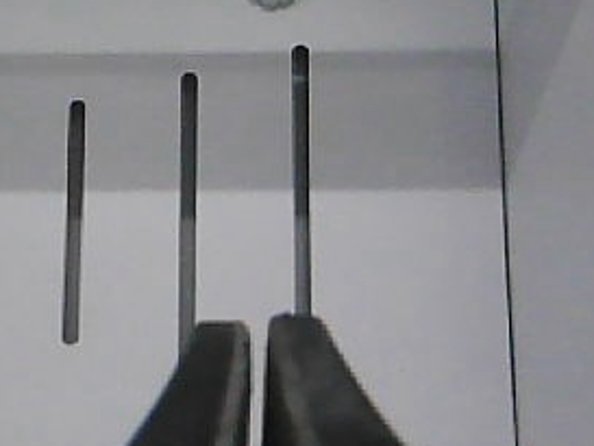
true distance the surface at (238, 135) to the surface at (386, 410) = 25.8 cm
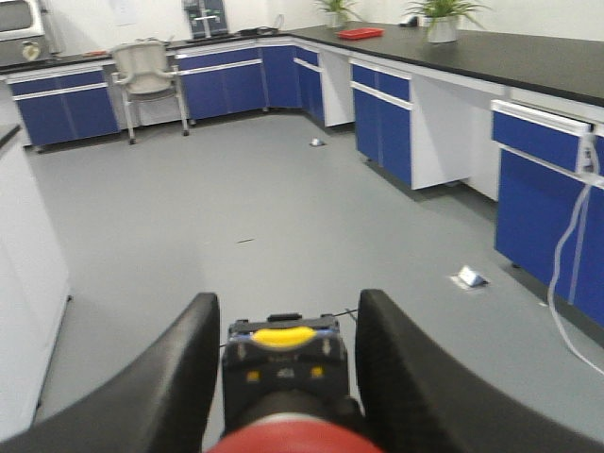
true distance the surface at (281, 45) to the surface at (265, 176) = 173.8 cm
